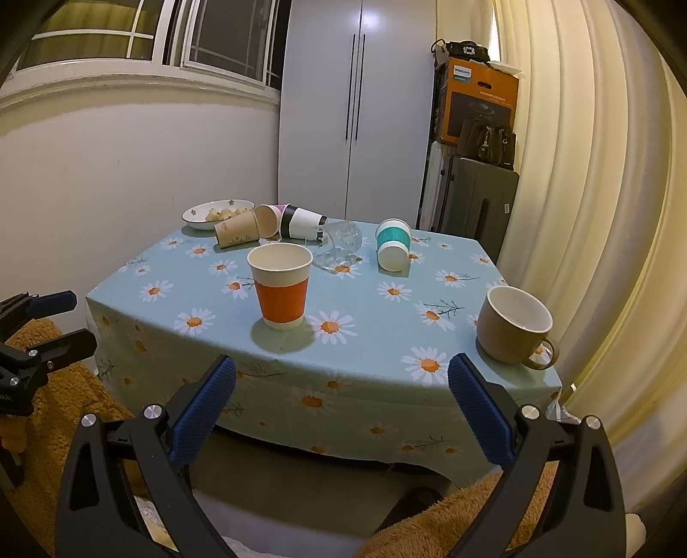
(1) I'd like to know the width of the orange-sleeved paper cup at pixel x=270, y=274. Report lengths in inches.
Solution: roughly 2 in
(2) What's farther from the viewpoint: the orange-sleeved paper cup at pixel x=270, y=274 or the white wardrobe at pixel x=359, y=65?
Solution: the white wardrobe
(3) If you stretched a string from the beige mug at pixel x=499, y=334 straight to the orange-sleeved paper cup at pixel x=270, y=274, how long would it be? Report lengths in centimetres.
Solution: roughly 27 cm
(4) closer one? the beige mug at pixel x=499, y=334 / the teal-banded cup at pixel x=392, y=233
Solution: the beige mug
